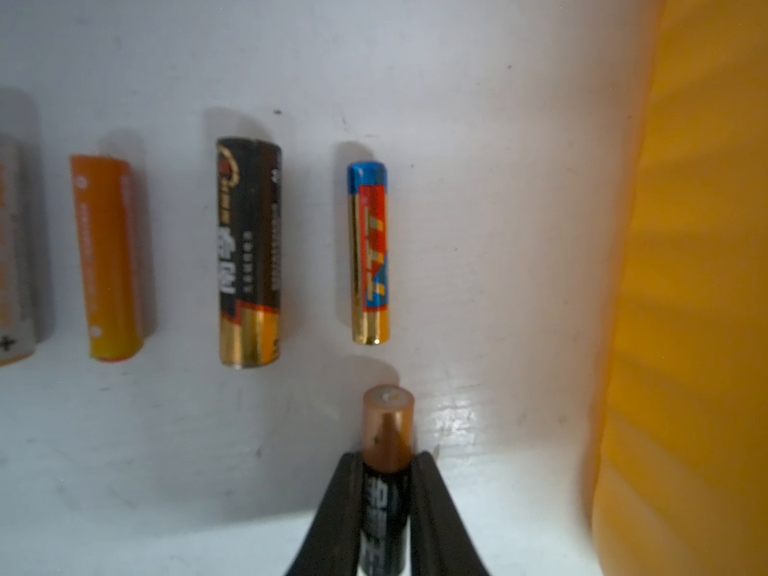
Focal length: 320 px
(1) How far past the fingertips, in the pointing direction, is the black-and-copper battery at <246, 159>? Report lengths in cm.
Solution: 0.9 cm
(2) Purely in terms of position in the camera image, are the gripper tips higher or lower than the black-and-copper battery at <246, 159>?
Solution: lower
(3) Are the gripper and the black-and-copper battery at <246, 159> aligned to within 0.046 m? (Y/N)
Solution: N
